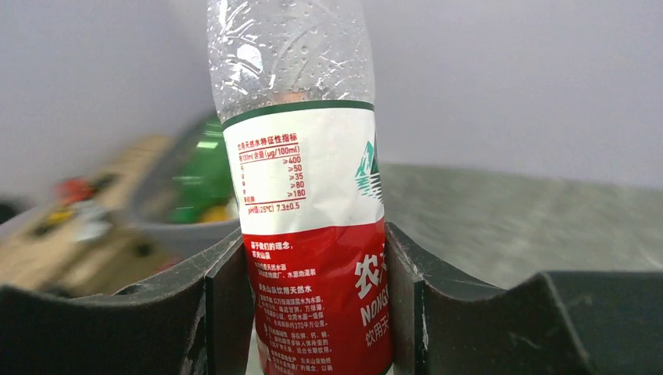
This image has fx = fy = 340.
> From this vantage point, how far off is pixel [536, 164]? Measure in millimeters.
It's 598 millimeters away.
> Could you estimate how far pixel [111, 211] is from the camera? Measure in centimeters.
Depth: 54.7 centimeters.
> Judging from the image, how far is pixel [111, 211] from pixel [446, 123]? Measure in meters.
That's roughly 0.600 meters.
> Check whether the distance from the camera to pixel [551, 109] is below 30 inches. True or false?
True.
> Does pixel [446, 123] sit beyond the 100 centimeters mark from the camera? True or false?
False.
